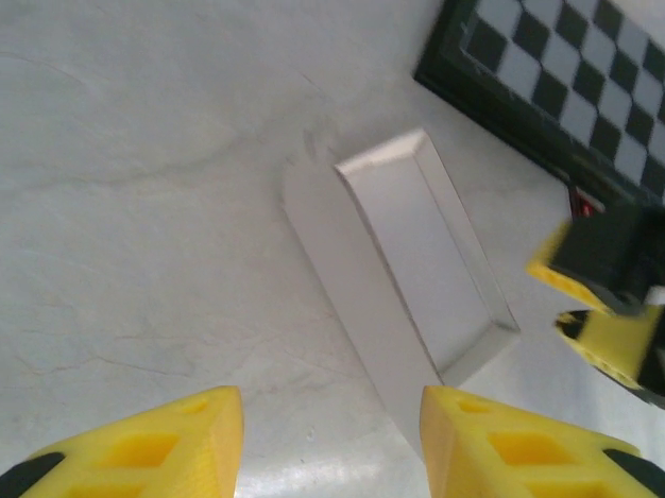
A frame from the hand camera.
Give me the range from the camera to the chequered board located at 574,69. Approx. 39.6 cm.
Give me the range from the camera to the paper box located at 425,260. Approx. 36.9 cm.
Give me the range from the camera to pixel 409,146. Approx. 36.7 cm.
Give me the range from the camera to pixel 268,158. Approx. 32.2 cm.
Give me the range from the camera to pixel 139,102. Approx. 29.0 cm.
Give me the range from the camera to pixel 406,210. Approx. 36.5 cm.
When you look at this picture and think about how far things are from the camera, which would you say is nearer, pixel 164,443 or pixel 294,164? Pixel 164,443.
